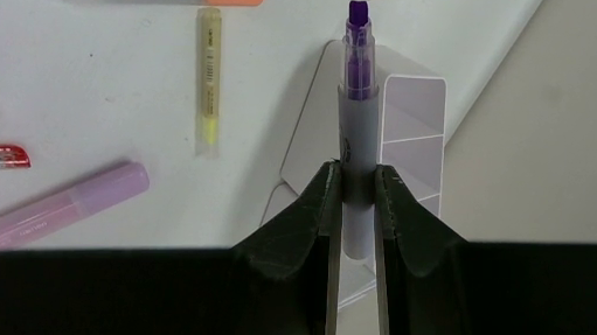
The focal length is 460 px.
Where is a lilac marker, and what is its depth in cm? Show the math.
Location: (69, 202)
Edges: (56, 188), (72, 223)
Apparent size = sqrt((72 - 56)^2 + (223 - 188)^2) = 38 px
True size: about 2.4 cm
Depth = focal length * true size / apparent size = 460 * 2.4 / 38 = 29.1 cm
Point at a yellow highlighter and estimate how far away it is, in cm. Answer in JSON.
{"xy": [208, 83], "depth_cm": 31.5}
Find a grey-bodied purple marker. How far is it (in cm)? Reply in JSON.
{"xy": [358, 111], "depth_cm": 12.0}
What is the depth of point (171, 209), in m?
0.360
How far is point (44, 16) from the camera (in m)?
0.232
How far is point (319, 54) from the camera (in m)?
0.389
